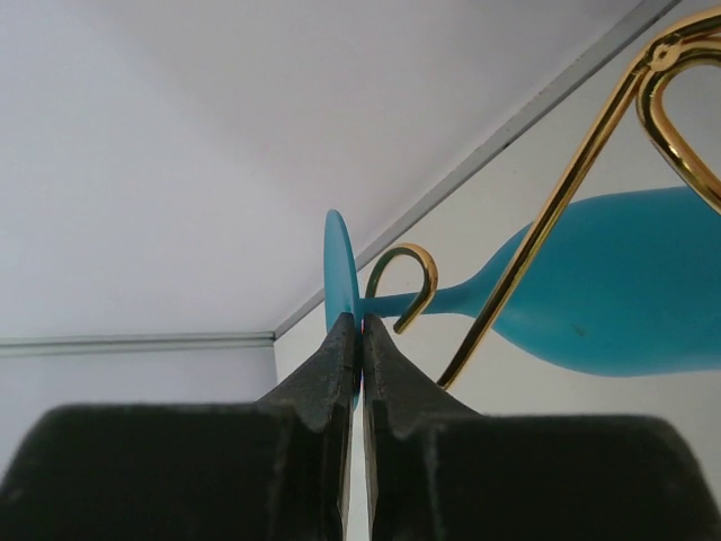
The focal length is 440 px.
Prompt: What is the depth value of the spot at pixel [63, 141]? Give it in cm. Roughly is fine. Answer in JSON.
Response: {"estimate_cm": 40}

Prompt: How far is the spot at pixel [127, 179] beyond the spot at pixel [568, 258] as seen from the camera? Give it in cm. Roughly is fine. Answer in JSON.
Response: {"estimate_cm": 30}

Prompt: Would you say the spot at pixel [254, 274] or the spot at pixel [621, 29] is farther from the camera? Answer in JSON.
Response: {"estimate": "spot at pixel [254, 274]"}

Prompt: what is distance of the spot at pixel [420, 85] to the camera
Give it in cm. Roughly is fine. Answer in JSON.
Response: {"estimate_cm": 42}

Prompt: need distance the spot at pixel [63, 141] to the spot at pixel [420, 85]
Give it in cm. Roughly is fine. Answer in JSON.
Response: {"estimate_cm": 33}

